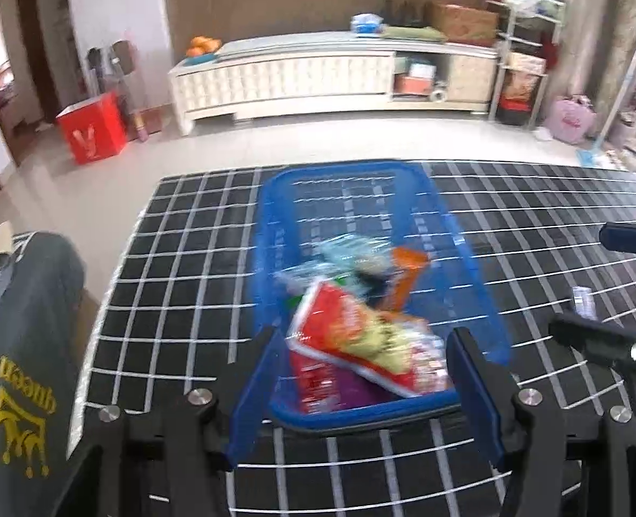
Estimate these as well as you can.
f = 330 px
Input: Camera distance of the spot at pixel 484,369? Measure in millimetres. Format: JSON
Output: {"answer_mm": 85}
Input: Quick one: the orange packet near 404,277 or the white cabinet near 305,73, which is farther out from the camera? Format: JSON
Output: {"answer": "white cabinet"}
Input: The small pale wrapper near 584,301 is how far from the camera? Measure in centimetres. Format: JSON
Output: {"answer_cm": 31.6}
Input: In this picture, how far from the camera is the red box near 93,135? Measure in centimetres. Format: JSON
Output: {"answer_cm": 146.3}
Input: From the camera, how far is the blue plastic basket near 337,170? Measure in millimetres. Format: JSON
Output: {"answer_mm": 344}
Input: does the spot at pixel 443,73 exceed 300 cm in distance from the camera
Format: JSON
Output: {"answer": false}
